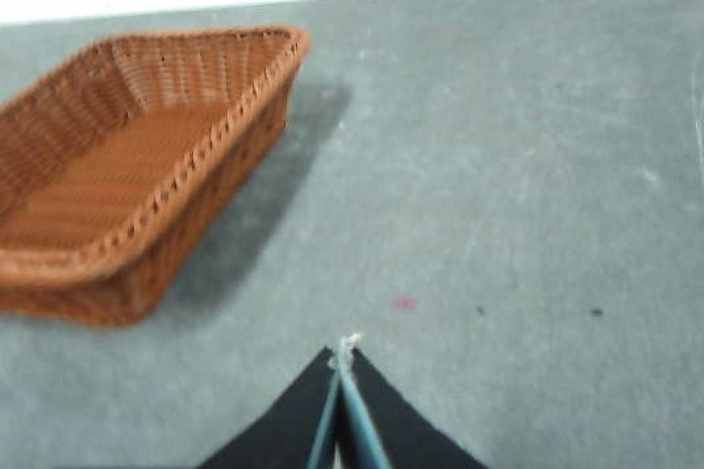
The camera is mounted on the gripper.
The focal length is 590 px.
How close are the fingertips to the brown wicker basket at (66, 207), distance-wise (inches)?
13.3
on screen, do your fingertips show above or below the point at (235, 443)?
above
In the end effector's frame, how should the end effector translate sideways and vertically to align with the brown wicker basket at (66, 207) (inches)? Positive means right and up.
-7.5, -2.0
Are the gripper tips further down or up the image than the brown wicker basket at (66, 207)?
down
